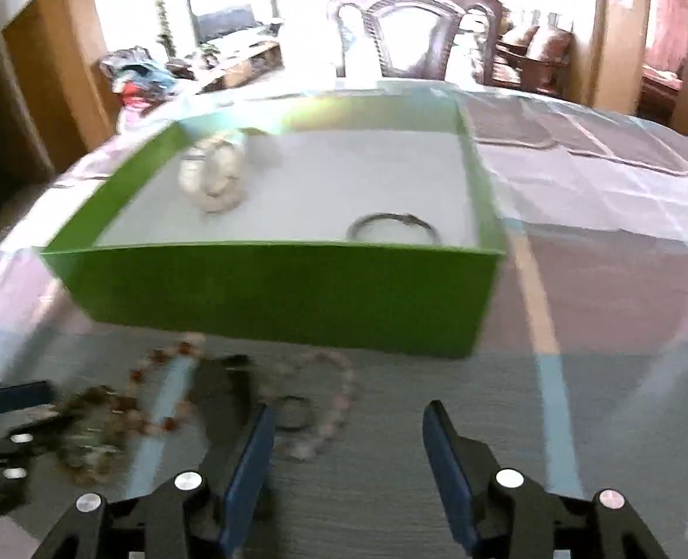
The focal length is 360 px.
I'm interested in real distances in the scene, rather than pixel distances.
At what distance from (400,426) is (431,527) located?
0.05 m

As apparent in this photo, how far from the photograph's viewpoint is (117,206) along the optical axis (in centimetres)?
25.8

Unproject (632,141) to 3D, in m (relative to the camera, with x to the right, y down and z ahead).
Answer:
(0.430, -0.225, 0.388)

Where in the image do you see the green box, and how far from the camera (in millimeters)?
(286, 295), 167 millimeters

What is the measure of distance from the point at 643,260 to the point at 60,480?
44.5cm

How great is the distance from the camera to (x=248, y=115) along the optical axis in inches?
12.19

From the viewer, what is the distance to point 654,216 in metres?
0.26

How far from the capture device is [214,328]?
7.92 inches

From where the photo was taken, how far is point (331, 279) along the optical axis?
6.05 inches

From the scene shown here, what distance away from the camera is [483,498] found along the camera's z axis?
0.07 metres

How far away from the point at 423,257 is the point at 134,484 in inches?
7.18

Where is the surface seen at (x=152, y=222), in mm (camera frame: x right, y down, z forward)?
(-178, -57, 302)

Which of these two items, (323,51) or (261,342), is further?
(323,51)

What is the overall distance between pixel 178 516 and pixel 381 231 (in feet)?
0.73

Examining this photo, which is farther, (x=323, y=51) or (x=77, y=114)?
(x=323, y=51)

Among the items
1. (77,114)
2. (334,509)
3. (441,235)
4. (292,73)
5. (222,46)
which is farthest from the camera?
(292,73)

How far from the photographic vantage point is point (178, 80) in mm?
2492

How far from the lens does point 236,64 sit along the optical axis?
3300 millimetres
